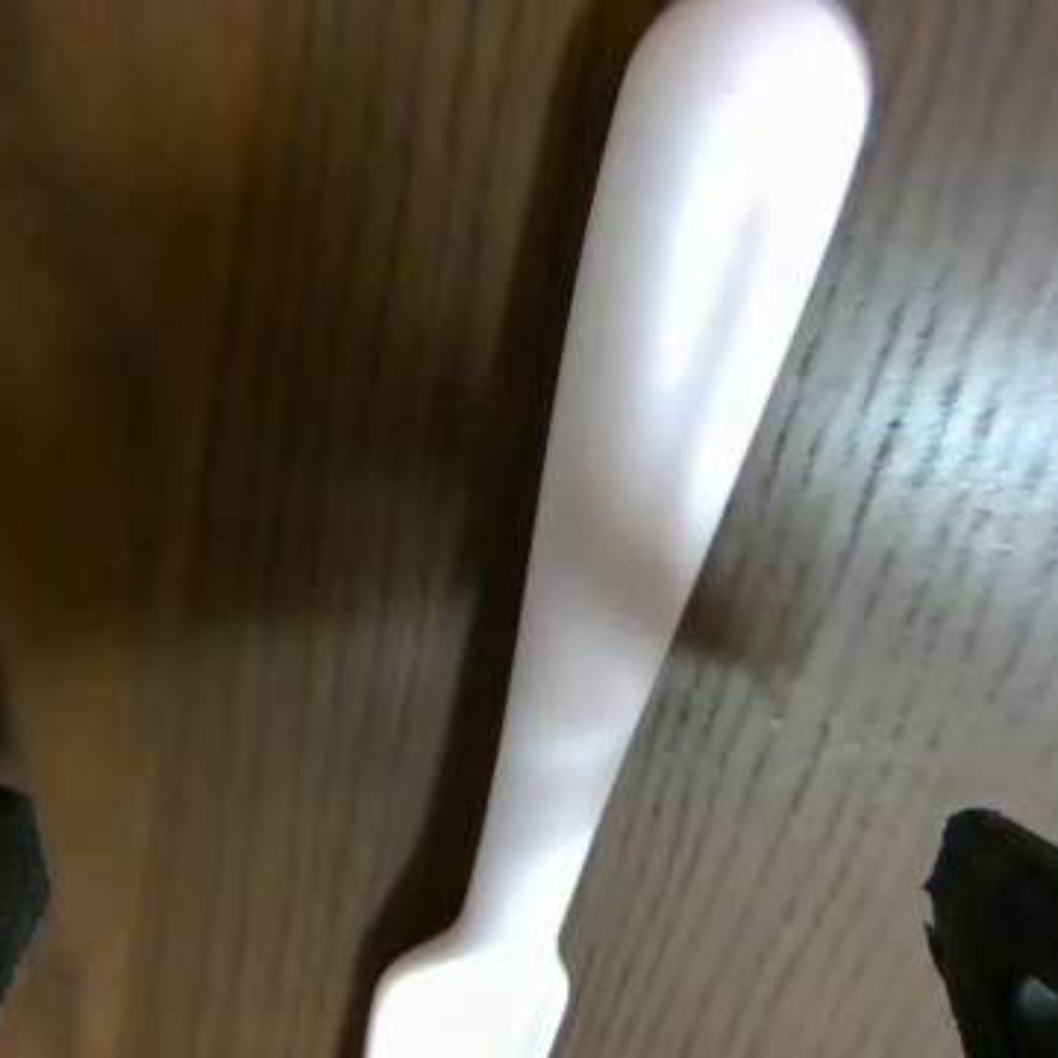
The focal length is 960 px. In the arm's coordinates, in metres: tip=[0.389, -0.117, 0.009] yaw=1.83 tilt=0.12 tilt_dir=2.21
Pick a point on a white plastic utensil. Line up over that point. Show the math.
White plastic utensil: at (739, 121)
Going straight down, the gripper lands at: (459, 751)
Offset right in the picture ≈ 0.023 m
Offset up in the picture ≈ 0.070 m
Picture right, in the arm's axes = (cos(yaw), sin(yaw)) = (cos(1.83), sin(1.83)) = (-0.256, 0.967)
Picture up, in the arm's axes = (-sin(yaw), cos(yaw)) = (-0.967, -0.256)
Move = offset right · picture right + offset up · picture up = 0.023 · (-0.256, 0.967) + 0.070 · (-0.967, -0.256) = (-0.074, 0.004) m
New position = tip + move = (0.389, -0.117) + (-0.074, 0.004) = (0.315, -0.113) m
Length of the move = √((-0.074)² + 0.004²) = 0.074 m
Lined up before the move (within 0.02 m)? 0.074 ≥ 0.02, so no
